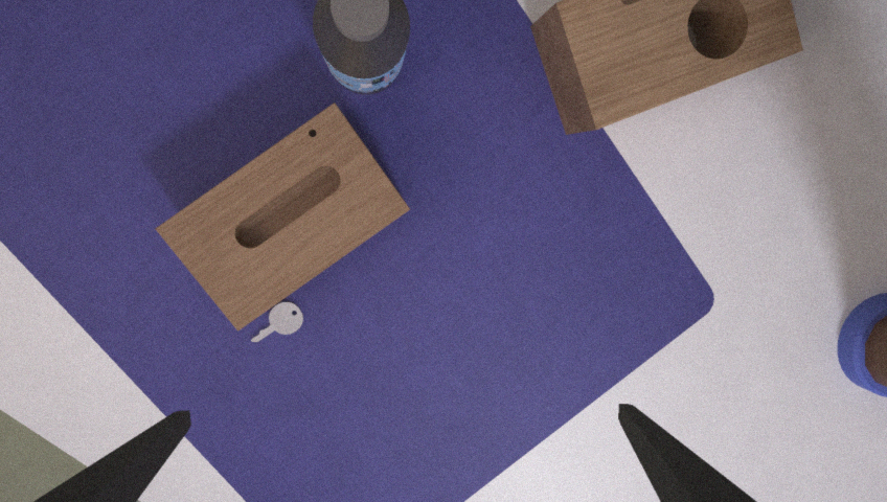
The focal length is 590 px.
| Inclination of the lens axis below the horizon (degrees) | 80 degrees |
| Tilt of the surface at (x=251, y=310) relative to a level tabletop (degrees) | 0 degrees |
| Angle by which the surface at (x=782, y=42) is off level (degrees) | 0 degrees |
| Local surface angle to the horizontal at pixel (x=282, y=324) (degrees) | 0 degrees |
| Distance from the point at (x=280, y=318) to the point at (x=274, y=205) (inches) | 4 inches |
